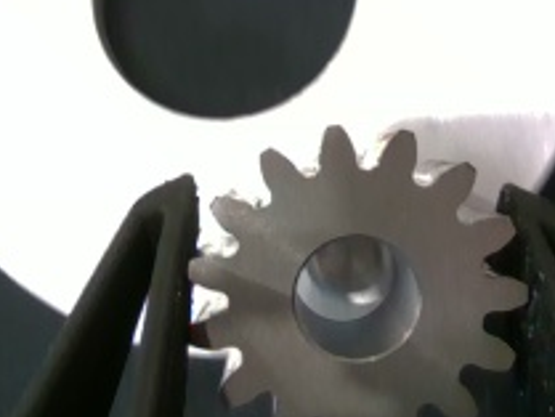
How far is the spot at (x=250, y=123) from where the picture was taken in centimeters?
16.3
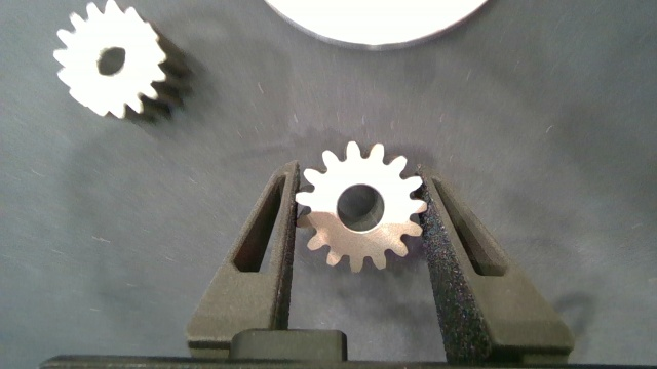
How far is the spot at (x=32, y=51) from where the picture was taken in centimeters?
15.5
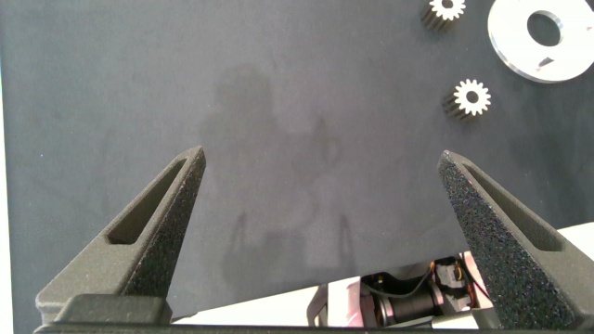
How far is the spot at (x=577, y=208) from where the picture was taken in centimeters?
34.2
